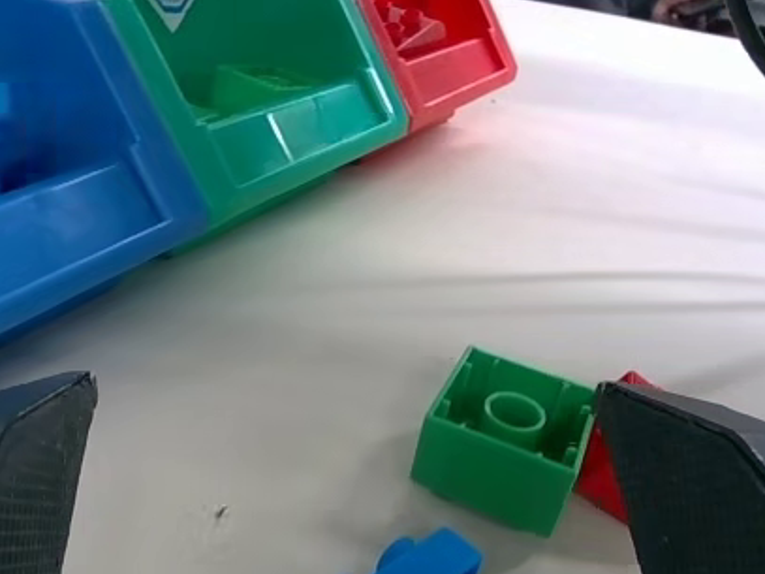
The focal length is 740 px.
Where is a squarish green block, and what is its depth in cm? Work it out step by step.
Location: (504, 439)
Edge pixels: (428, 415), (579, 467)
Size in pixels = √((579 - 428)² + (467 - 415)²) = 160 px
True size ≈ 3.4 cm
Depth = focal length · true size / size in pixels = 740 · 3.4 / 160 = 15.7 cm
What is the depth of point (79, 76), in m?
0.20
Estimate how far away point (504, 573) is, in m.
0.16
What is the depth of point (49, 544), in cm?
8.5
